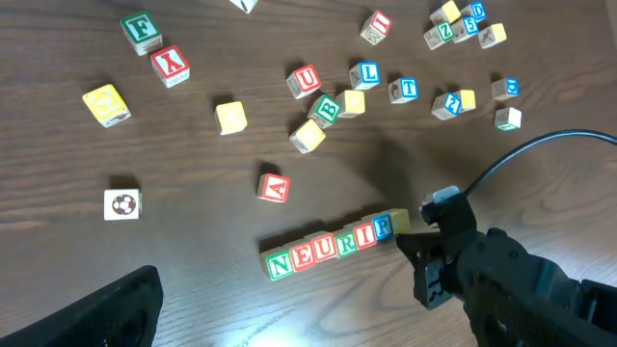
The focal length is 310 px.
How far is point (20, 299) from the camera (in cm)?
30.6
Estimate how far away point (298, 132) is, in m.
0.395
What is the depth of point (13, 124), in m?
0.314
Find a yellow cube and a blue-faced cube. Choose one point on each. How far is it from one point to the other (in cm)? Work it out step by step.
Yellow cube: at (229, 117), depth ≈ 36.5 cm
Blue-faced cube: at (364, 76), depth ≈ 43.6 cm
Difference across the image ≈ 18.3 cm
Depth difference = 43.6 - 36.5 = 7.1 cm
Straight-line distance = sqrt(difference across the image^2 + depth difference^2) = sqrt(18.3^2 + 7.1^2) = 19.6 cm
